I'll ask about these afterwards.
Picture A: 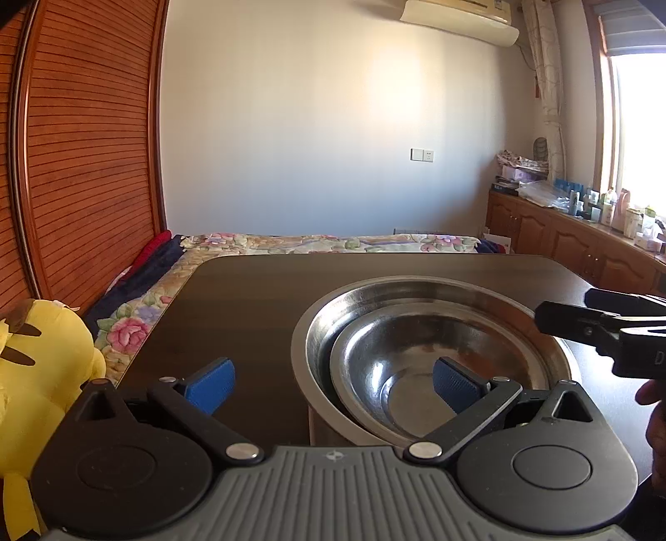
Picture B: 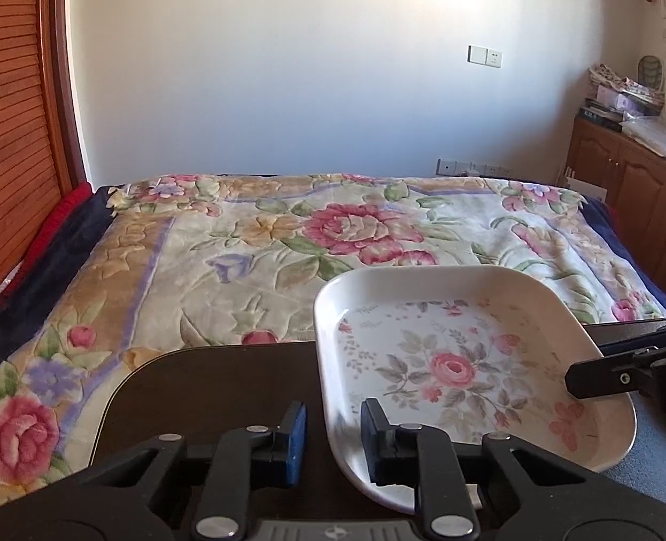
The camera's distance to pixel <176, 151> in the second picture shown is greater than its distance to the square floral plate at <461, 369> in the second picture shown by 1.5 m.
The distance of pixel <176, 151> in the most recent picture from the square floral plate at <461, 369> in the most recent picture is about 1.8 m.
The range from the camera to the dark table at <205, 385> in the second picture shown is 0.2 m.
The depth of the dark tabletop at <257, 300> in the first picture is 0.4 m.
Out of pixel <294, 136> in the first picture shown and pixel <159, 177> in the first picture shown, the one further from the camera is pixel <294, 136> in the first picture shown.
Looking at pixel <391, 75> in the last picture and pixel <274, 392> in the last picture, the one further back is pixel <391, 75> in the last picture.
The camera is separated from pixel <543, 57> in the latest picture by 1.6 m.
